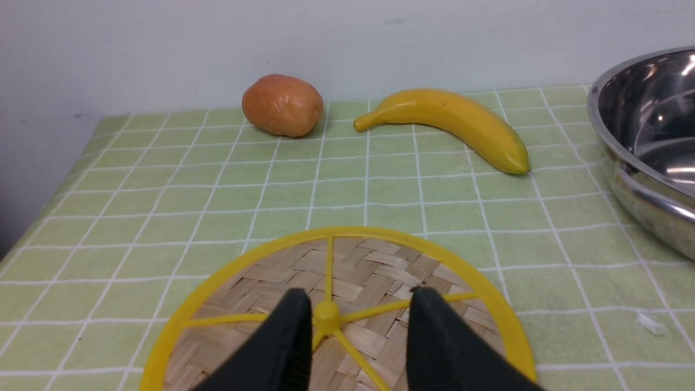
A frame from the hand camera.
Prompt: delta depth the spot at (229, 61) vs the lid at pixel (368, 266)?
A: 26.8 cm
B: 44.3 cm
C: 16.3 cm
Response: C

